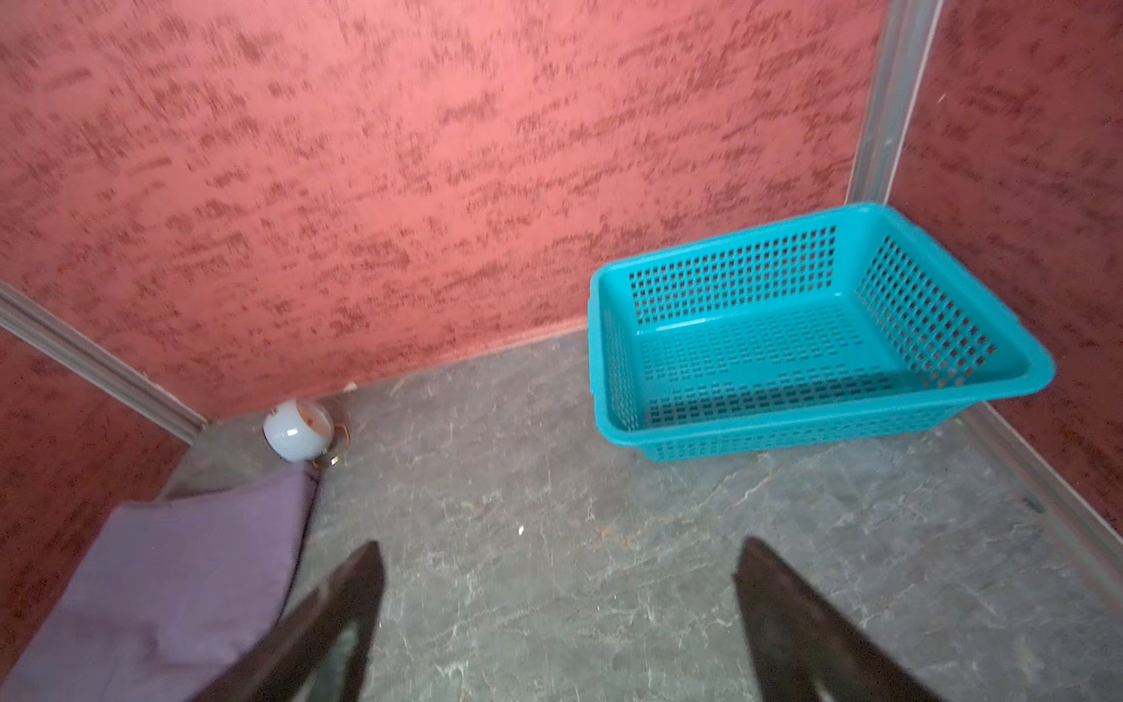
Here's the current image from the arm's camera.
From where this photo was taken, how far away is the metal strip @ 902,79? roughly 42.6 cm
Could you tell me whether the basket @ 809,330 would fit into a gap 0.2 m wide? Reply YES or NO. NO
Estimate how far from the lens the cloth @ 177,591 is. roughly 52.4 cm
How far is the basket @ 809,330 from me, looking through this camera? roughly 49.2 cm
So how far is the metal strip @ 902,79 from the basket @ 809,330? roughly 26.6 cm
